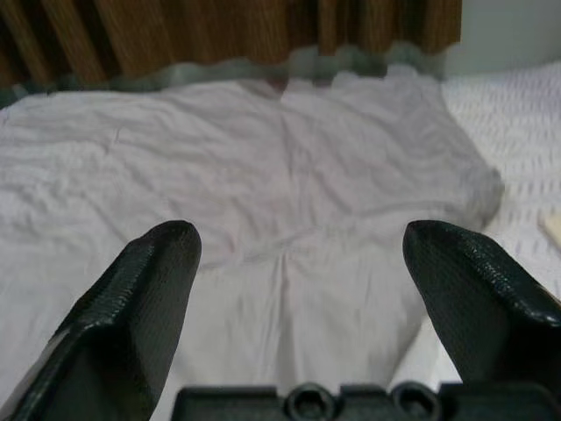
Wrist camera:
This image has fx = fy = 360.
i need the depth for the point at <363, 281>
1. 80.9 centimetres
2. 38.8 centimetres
2
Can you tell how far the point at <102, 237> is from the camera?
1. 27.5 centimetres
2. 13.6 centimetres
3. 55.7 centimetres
3
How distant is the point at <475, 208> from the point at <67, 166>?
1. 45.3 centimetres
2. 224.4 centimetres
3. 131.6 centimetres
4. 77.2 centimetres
4
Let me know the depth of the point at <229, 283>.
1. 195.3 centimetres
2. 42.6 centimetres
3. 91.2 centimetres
2
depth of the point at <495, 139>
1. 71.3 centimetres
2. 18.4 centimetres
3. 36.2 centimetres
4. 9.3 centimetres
1
